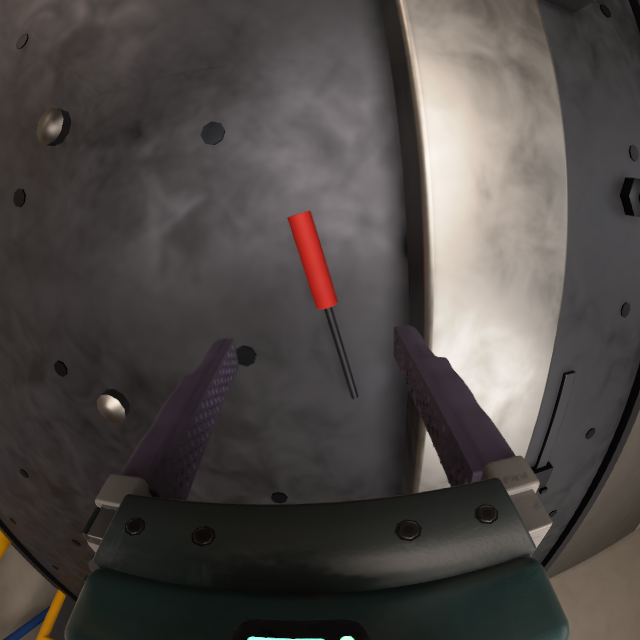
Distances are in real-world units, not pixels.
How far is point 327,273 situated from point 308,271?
0.058ft

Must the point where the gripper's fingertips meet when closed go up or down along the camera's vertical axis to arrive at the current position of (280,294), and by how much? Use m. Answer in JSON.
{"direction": "up", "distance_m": 0.039}

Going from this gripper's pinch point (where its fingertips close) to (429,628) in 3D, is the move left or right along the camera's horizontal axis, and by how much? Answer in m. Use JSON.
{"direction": "right", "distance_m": 0.018}

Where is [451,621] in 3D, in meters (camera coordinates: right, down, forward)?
(0.019, 0.043, 0.031)

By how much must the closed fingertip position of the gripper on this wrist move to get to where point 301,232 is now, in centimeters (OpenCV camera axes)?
(-1.3, -9.1, 11.7)

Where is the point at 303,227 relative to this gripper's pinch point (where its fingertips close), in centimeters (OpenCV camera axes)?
(-1.2, -9.5, 11.5)

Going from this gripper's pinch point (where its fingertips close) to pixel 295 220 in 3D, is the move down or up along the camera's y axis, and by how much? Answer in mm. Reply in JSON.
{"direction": "up", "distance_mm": 101}

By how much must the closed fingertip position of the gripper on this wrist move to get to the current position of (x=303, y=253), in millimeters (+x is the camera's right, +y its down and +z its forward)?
(-12, -73, 125)

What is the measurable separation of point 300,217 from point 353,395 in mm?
192

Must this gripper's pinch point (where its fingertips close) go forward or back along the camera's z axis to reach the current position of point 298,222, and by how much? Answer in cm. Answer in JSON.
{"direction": "forward", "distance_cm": 11.4}

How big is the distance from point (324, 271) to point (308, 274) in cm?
1.5

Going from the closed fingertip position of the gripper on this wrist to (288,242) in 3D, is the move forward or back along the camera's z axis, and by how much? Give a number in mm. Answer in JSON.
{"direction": "forward", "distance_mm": 140}

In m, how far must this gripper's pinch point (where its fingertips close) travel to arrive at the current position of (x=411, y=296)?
0.17

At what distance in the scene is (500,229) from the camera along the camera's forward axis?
0.815 feet

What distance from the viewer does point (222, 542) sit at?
4.8cm

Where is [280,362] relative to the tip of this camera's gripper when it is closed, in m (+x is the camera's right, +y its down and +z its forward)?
(-0.039, 0.031, 0.182)

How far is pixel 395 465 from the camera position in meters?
0.41

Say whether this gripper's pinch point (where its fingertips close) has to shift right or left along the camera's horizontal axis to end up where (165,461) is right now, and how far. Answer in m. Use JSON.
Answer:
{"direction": "left", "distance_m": 0.041}

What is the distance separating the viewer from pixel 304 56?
245 millimetres

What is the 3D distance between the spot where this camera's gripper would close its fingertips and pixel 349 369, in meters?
0.18
